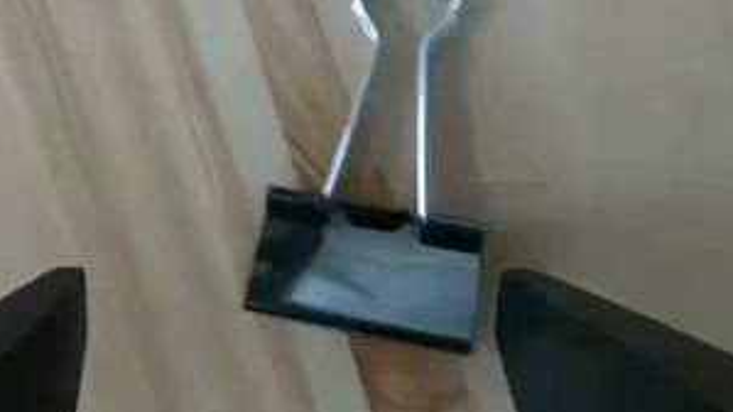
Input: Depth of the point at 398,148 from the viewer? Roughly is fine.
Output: approximately 13 cm
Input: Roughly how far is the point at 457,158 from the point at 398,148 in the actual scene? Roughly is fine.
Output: approximately 1 cm
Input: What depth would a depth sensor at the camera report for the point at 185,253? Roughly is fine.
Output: approximately 13 cm
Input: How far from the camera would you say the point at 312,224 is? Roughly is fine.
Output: approximately 12 cm
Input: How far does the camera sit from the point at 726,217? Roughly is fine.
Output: approximately 13 cm
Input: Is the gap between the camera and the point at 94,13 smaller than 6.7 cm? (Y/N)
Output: N
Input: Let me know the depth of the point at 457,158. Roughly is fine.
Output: approximately 13 cm
